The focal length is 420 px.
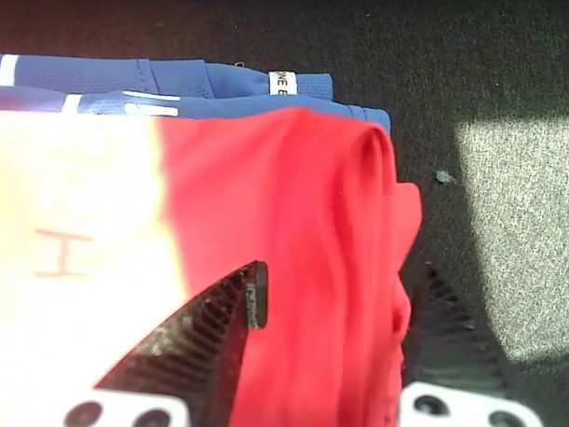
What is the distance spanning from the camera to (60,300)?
0.129m

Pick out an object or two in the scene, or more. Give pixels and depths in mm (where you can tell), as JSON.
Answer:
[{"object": "folded blue jersey", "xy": [171, 80], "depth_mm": 165}, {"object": "folded red shirt", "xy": [292, 192]}]

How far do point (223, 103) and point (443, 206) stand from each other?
0.116 metres

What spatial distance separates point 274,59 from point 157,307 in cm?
11.9

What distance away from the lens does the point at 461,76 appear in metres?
0.213

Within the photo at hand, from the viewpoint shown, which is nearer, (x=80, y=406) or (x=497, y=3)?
(x=80, y=406)

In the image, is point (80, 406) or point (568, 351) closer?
point (80, 406)

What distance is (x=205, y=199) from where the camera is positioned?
14.2 centimetres

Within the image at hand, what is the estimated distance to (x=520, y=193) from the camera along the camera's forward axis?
0.215 metres

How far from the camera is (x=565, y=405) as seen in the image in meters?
0.210

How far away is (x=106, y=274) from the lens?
0.436ft

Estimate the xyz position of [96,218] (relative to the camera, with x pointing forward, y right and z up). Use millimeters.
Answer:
(133, -59, -2)

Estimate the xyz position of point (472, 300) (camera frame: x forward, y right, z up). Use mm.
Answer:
(204, 89, -41)

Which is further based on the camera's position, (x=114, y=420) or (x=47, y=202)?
(x=47, y=202)

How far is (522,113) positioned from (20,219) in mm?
229

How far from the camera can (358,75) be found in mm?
200

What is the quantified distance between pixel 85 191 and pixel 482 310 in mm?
181

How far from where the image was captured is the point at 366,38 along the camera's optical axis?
0.663 feet
